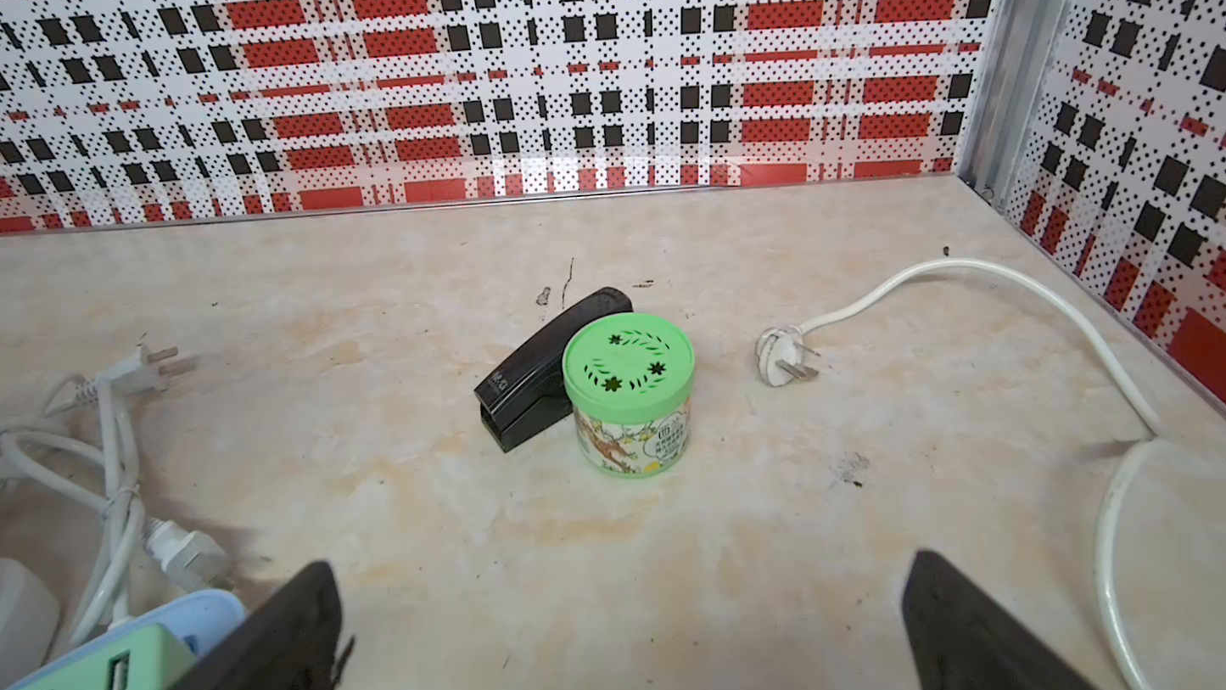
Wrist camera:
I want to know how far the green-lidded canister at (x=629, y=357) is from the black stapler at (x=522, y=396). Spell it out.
Six centimetres

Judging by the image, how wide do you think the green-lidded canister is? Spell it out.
Six centimetres

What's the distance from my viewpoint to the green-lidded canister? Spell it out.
Twenty-nine centimetres

